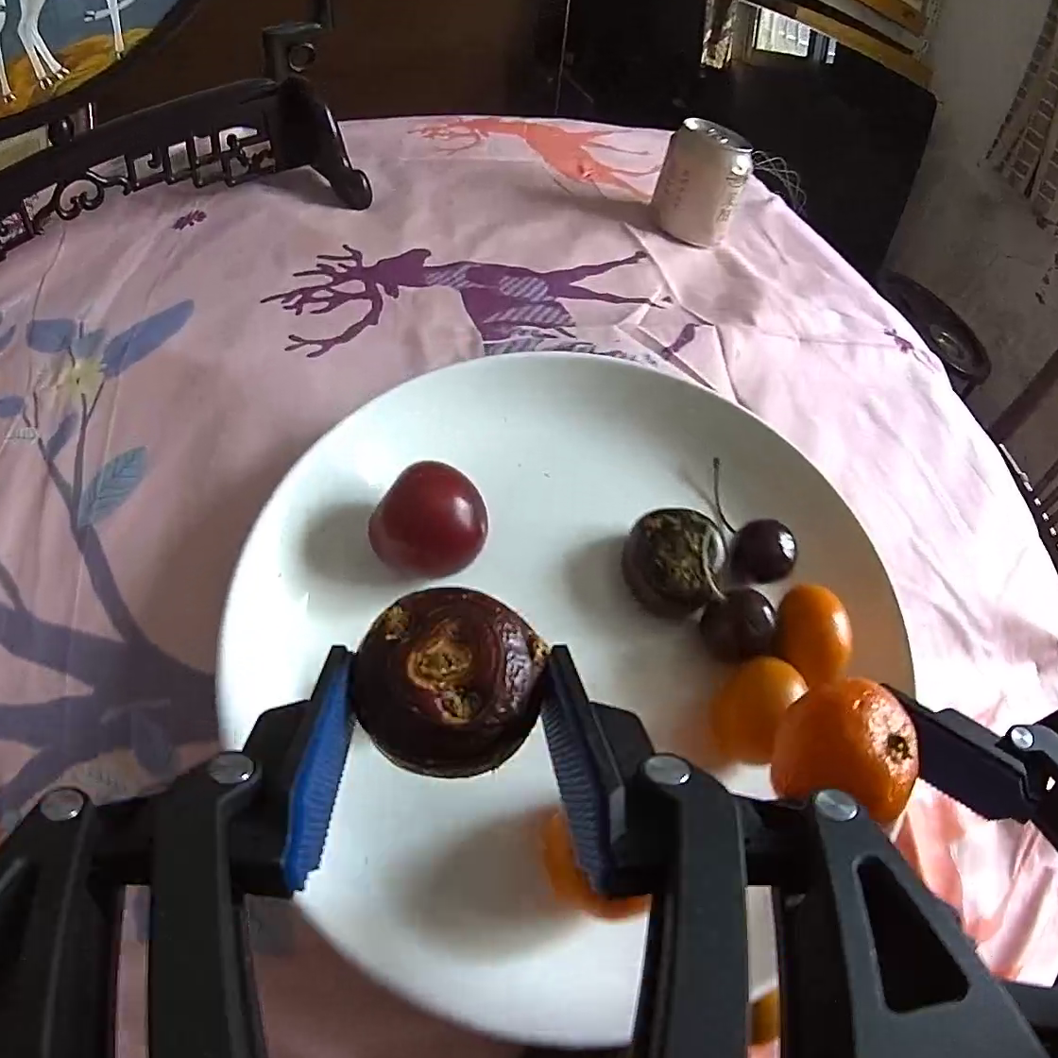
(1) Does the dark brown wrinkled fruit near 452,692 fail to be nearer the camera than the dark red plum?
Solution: no
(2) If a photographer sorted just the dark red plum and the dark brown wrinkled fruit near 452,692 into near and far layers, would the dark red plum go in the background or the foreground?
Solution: the background
